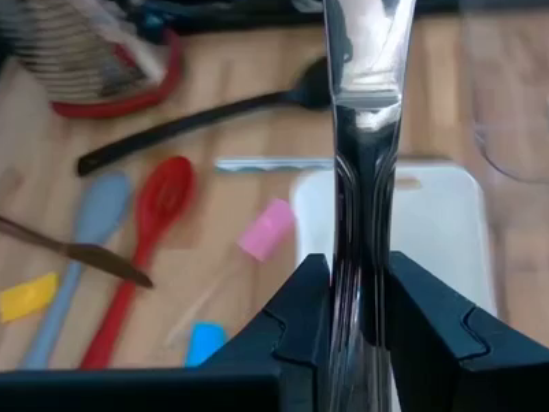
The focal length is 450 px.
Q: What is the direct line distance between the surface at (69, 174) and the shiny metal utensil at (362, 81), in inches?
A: It's about 19.1 inches.
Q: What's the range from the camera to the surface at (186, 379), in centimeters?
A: About 3.5 centimeters.
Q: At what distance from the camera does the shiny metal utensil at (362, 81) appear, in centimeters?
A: The depth is 9.0 centimeters.
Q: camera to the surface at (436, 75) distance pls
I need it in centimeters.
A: Close to 45.6 centimeters.
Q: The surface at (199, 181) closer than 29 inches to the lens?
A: Yes
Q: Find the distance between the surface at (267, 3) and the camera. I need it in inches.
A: The surface at (267, 3) sits about 20.6 inches away.
